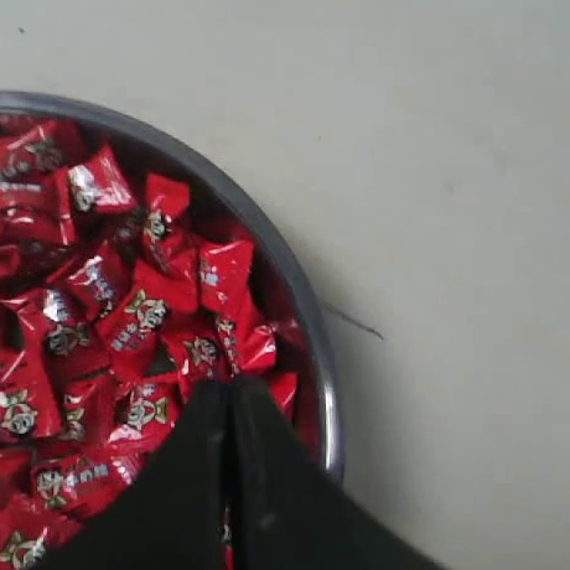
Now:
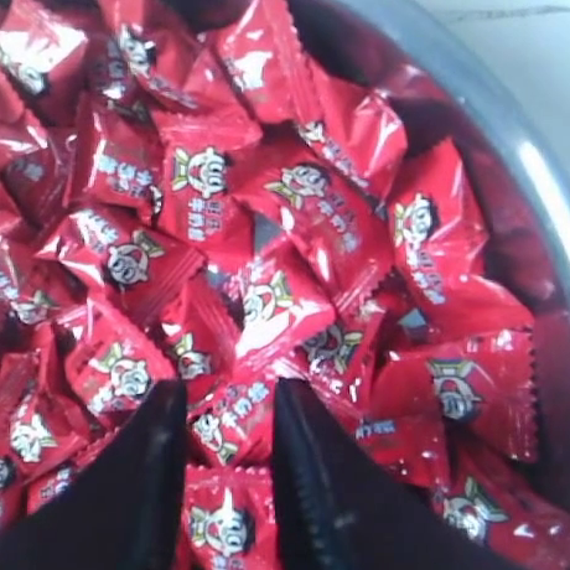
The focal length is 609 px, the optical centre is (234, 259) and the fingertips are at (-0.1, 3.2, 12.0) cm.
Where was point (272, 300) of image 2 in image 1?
[152, 414]
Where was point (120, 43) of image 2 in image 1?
[150, 216]
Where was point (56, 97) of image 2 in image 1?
[88, 218]
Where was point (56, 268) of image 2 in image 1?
[7, 316]
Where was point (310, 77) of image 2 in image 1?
[242, 298]
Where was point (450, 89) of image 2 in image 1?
[310, 348]
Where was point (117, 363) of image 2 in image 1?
[17, 404]
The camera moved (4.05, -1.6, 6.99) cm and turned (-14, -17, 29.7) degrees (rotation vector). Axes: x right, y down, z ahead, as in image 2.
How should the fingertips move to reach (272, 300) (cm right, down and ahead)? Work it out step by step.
Match in image 1: (152, 414)
Lens distortion: small
With the camera's turn undone = (152, 414) rotated by (14, 17, -29.7) degrees = (376, 242)
Parallax in x = 376 − 272 = 104 px
Pixels from centre = 376 − 234 = 142 px
Depth = (focal length × move right − pixels from centre × move ahead) / parallax = (609 × 4.05 − 142 × 6.99) / 104 = (2466.45 − 992.58) / 104 = 1473.87 / 104 = 14.2 cm
Right of the camera = (x − centre x) × depth / focal length = (272 − 234) × 14.2 / 609 = 0.9 cm
Down from the camera = (y − centre y) × depth / focal length = (300 − 259) × 14.2 / 609 = 1.0 cm
Offset = (right, down, depth) − fingertips = (0.9, 1.0, 14.2) − (-0.1, 3.2, 12.0) = (1.0, -2.2, 2.2) cm
Is that point where the fingertips would close? no
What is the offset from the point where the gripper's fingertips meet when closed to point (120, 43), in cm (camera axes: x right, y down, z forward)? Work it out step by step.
Match in image 1: (150, 216)
Lens distortion: small
With the camera's turn undone = (150, 216) rotated by (14, 17, -29.7) degrees = (275, 70)
Parallax in x = 275 − 120 = 155 px
Pixels from centre = 275 − 234 = 41 px
Depth = (focal length × move right − pixels from centre × move ahead) / parallax = (609 × 4.05 − 41 × 6.99) / 155 = (2466.45 − 286.59) / 155 = 2179.86 / 155 = 14.1 cm
Right of the camera = (x − centre x) × depth / focal length = (120 − 234) × 14.1 / 609 = -2.6 cm
Down from the camera = (y − centre y) × depth / focal length = (43 − 259) × 14.1 / 609 = -5.0 cm
Offset = (right, down, depth) − fingertips = (-2.6, -5.0, 14.1) − (-0.1, 3.2, 12.0) = (-2.5, -8.2, 2.1) cm
Is that point where the fingertips would close? no
